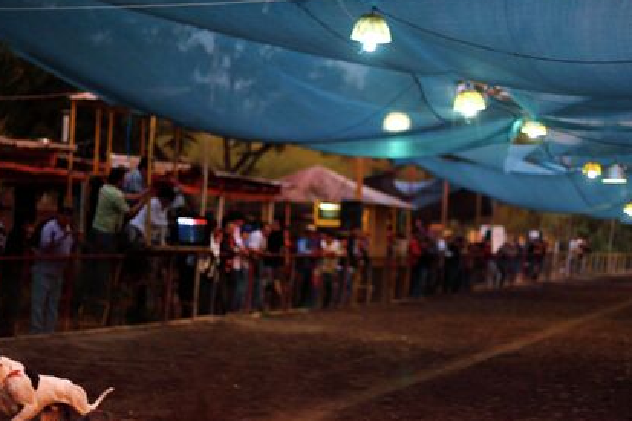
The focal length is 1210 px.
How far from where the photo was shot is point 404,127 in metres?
19.0

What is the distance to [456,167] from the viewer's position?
2829cm

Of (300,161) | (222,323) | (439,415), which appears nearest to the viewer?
(439,415)

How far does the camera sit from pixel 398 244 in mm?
29922

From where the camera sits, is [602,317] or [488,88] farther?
[602,317]

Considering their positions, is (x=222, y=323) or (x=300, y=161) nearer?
(x=222, y=323)

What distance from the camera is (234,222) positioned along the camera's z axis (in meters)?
20.4

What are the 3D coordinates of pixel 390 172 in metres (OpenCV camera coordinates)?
(2.90, -1.48, 46.49)

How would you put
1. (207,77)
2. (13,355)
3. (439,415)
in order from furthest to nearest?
(207,77) > (13,355) > (439,415)

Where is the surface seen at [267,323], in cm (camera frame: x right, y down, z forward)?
(-80, 186, 1989)

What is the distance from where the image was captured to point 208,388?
38.2ft

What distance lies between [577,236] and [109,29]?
188 feet

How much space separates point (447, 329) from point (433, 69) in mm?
6939

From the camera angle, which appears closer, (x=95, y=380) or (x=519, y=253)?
(x=95, y=380)

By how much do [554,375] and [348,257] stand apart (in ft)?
39.3

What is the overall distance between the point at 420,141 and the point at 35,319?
27.8 feet

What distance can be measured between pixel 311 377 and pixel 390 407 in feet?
7.23

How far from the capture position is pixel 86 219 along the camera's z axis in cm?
2030

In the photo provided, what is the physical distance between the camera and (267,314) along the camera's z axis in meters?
21.7

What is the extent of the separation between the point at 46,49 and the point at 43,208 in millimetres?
9725

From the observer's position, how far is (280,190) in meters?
28.2

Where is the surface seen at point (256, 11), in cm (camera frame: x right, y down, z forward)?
(-60, -202, 1232)

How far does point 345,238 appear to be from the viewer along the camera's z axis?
27824 millimetres
